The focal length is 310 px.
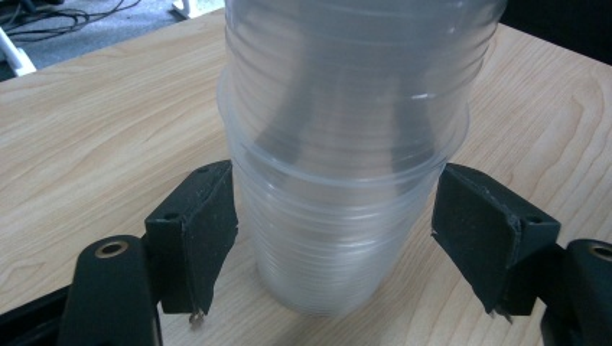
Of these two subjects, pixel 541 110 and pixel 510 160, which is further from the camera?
pixel 541 110

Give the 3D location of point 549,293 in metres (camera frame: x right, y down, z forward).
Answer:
(0.055, 0.027, 0.069)

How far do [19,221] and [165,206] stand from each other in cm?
17.4

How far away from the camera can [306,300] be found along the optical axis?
0.479 ft

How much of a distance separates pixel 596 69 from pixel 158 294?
43.6 cm

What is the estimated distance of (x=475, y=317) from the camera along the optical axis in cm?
15.8

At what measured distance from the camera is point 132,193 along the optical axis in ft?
0.647

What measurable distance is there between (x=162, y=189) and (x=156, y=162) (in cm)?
2.5

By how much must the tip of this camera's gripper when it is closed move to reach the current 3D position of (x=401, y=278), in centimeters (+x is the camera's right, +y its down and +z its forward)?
(4.2, 5.1, 5.8)

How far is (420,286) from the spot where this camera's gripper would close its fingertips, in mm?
93

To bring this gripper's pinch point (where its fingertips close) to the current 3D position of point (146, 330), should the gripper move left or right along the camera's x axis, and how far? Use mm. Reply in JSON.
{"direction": "left", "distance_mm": 35}

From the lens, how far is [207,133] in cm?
23.4

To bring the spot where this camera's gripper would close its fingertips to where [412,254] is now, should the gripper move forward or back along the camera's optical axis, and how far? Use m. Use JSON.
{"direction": "forward", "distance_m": 0.067}

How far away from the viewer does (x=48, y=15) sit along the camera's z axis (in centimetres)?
147.9

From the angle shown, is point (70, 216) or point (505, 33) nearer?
point (70, 216)

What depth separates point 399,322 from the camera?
156mm

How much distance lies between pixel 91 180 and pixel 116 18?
5.611 ft

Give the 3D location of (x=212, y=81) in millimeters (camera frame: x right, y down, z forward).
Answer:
(-81, -80, 274)

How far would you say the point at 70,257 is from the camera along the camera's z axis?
16.9 centimetres

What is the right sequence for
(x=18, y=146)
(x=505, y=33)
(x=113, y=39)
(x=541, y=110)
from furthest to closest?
(x=113, y=39), (x=505, y=33), (x=541, y=110), (x=18, y=146)

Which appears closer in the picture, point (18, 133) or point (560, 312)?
point (560, 312)

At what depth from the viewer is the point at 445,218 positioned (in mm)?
98

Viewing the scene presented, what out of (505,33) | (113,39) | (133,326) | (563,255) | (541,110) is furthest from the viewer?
(113,39)

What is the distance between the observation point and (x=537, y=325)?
0.516 ft

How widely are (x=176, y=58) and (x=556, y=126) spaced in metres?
0.340

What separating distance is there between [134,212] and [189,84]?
0.130 metres

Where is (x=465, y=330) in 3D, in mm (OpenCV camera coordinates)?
(80, 79, 154)
